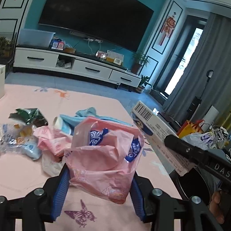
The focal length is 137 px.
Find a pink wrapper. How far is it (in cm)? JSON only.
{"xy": [102, 160], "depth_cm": 9.8}
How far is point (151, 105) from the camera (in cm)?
233.3
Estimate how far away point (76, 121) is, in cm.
35.0
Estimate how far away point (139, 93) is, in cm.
259.5
